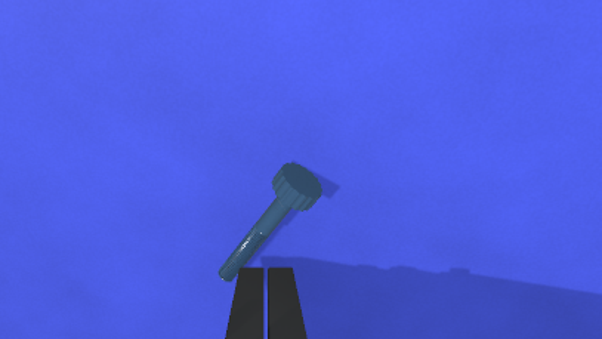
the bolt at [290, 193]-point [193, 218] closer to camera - The bolt at [290, 193]
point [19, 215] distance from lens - 6.0 inches
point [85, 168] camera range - 5.6 inches
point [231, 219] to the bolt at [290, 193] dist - 1.1 inches
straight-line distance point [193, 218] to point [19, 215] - 2.0 inches
